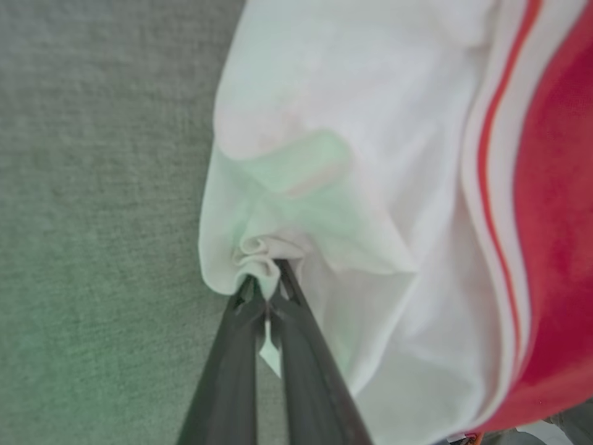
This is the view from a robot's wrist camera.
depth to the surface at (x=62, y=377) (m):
0.08
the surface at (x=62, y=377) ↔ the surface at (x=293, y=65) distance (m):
0.10
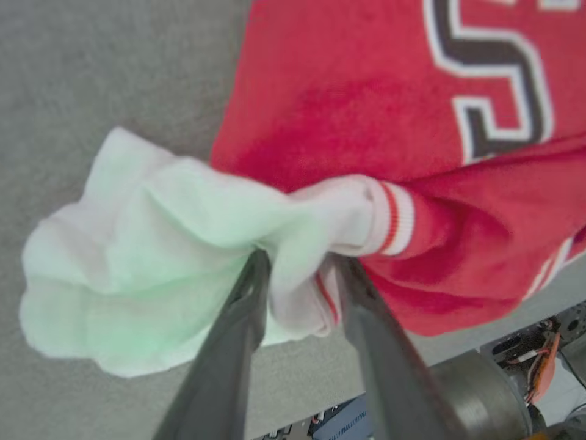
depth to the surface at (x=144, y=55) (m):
0.09
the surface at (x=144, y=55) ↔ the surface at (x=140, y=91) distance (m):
0.01
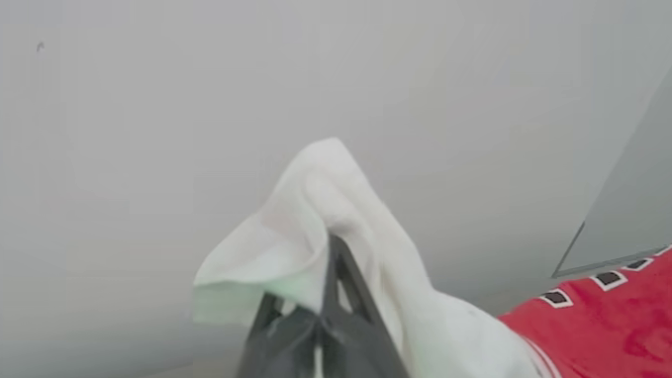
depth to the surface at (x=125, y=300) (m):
0.59
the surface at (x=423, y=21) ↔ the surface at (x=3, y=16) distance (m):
0.37
